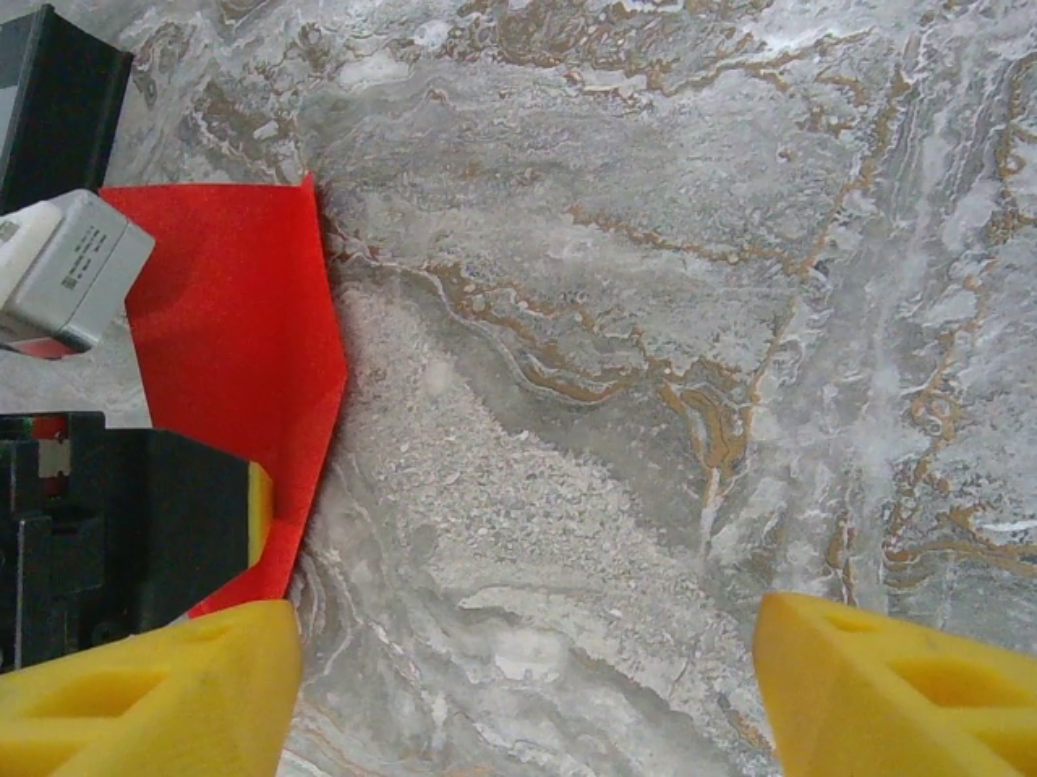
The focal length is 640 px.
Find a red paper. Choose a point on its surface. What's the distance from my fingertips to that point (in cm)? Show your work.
Where the fingertips would meet: at (527, 628), depth ≈ 9.3 cm
Red paper: at (229, 303), depth ≈ 23.8 cm
Forward = object depth − fingertip depth = 23.8 − 9.3 = 14.5 cm
Right of the fingertips ≈ -11.1 cm
Down from the fingertips ≈ -6.8 cm
Distance = √(forward² + right² + down²) = √(14.5² + (-11.1)² + (-6.8)²) = 19.5 cm
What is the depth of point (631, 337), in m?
0.18
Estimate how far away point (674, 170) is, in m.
0.18
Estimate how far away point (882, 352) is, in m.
0.15
